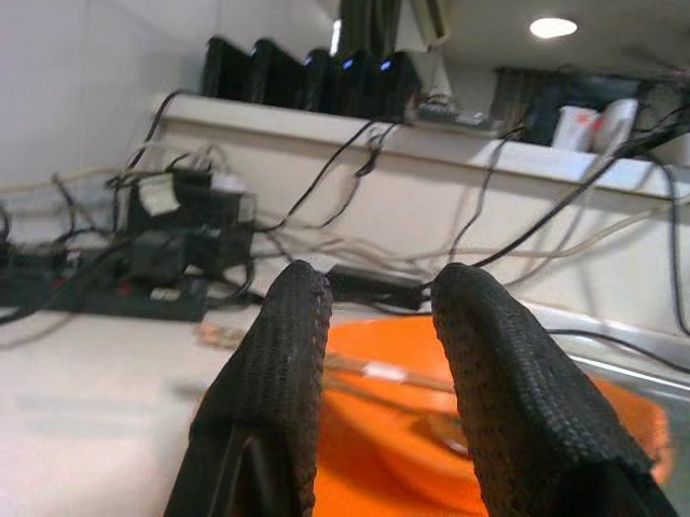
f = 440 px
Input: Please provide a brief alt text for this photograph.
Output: Two dark, textured gripper fingers reach towards an orange object on a pale surface, with tangled cables and electrical equipment behind.
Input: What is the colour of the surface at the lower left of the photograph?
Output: White or off-white.
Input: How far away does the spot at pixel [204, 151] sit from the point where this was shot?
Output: 0.710 metres
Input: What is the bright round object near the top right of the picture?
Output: It is a light set into the ceiling.
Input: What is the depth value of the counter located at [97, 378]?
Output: 0.303 metres
